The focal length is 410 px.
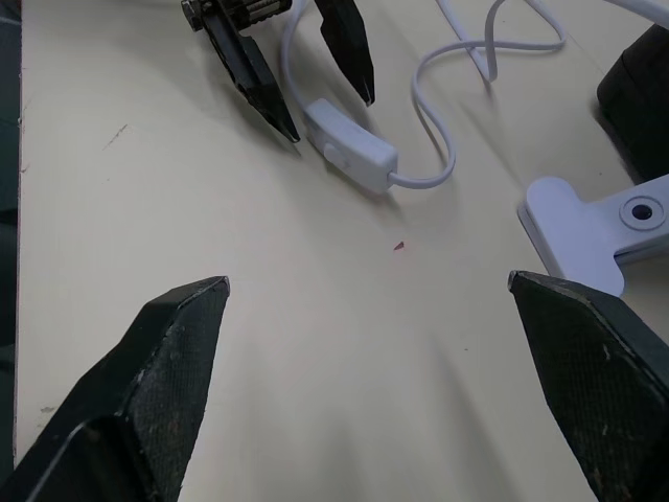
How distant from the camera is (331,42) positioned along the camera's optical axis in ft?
0.76

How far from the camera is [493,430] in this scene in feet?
0.56

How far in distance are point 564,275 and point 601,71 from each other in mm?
205

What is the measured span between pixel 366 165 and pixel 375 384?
10.5 centimetres

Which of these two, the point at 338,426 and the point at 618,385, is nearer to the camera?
the point at 618,385

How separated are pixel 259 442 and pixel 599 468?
0.390 feet

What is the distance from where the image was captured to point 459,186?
0.23m

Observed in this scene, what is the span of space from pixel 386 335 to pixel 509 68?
0.23 meters

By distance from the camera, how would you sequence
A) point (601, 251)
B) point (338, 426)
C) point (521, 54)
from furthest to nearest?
point (521, 54)
point (601, 251)
point (338, 426)

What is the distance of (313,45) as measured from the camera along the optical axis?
0.27 meters

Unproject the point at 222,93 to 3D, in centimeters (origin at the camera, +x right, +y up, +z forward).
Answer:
(-6.2, 9.1, 23.8)

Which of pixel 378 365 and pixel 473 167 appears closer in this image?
pixel 378 365

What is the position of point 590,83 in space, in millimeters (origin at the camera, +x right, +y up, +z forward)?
(193, 124, 302)

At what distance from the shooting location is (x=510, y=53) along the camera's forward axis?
30.3cm

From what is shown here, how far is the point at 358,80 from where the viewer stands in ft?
0.76

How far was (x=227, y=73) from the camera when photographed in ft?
0.81

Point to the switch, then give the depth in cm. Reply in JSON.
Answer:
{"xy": [355, 157], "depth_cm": 20.9}

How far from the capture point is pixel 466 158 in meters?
0.25
